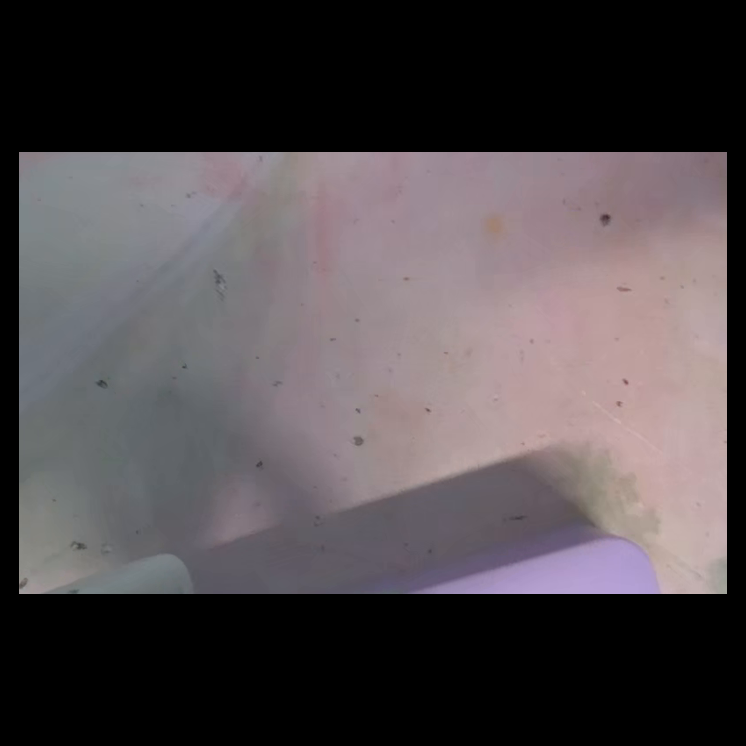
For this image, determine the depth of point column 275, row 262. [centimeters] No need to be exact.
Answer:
18cm
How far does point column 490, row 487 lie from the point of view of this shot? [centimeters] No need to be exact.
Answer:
17cm
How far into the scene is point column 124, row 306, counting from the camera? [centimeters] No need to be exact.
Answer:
18cm
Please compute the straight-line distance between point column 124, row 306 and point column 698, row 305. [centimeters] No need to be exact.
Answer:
17cm
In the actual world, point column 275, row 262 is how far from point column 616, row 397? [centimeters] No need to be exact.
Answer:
11cm
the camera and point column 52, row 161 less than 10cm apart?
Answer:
nope
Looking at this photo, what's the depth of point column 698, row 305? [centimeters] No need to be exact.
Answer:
18cm
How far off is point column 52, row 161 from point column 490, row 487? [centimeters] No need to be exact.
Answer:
17cm
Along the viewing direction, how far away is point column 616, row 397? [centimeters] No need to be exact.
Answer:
17cm
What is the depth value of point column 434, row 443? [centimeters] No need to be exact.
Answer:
18cm
